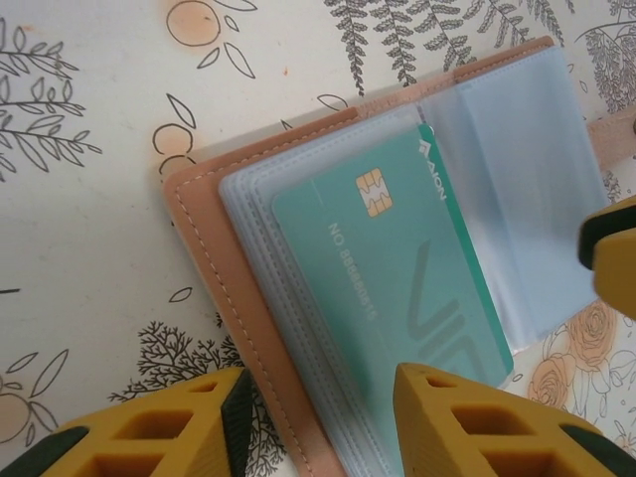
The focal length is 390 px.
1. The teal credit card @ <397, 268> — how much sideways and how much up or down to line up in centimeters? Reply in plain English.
Lining the jaws up with the teal credit card @ <397, 268> requires a translation of 2.1 centimeters to the right and 1.9 centimeters up.
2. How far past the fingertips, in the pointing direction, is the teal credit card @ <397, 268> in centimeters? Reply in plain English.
To be level with the teal credit card @ <397, 268>, the gripper must still advance 2.3 centimeters.
